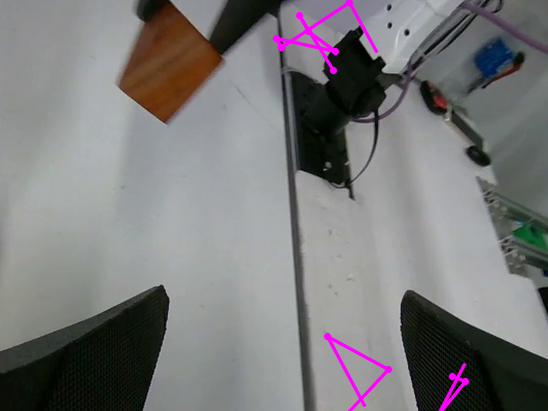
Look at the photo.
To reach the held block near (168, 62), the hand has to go left.
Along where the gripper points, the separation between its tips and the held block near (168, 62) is 0.095 meters.
